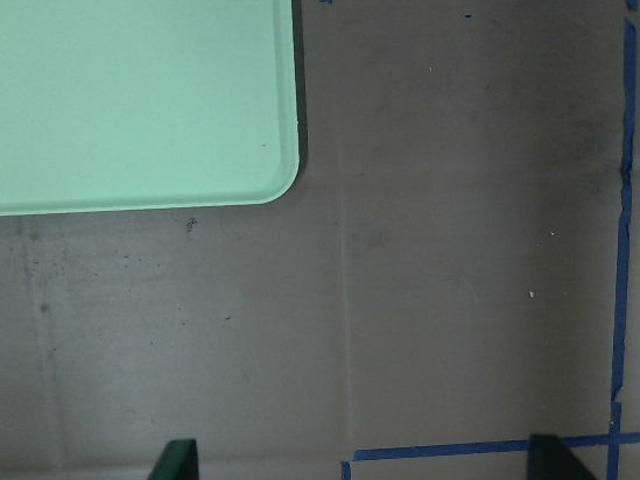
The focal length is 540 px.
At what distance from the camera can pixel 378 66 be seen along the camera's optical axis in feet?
1.376

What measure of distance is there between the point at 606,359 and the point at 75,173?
465mm

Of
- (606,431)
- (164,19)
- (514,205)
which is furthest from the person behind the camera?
(606,431)

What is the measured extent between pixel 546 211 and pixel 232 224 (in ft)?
0.837

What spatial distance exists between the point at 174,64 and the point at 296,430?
31.4 centimetres

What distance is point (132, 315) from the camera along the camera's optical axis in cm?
44.1

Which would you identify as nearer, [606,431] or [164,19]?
[164,19]

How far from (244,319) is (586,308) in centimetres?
28.8

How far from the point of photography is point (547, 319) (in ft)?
1.484

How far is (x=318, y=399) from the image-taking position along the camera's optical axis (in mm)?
456

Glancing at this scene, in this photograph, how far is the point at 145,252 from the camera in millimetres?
434

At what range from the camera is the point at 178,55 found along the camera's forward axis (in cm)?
41.4

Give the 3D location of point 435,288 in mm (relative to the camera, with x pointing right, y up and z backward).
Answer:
(96, -40, -446)

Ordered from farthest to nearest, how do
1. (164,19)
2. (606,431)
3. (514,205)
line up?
(606,431) → (514,205) → (164,19)

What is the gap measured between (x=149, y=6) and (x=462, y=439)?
43.4 cm

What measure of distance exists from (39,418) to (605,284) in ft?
1.608

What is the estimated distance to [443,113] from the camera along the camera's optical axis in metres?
0.426

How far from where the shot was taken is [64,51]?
16.10 inches

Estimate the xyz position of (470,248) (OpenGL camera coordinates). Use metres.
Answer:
(0.124, -0.007, -0.442)

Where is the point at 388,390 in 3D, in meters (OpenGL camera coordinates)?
(0.059, -0.129, -0.457)

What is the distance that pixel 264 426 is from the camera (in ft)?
1.504

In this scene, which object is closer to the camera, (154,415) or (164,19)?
(164,19)

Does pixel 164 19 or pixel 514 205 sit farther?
pixel 514 205
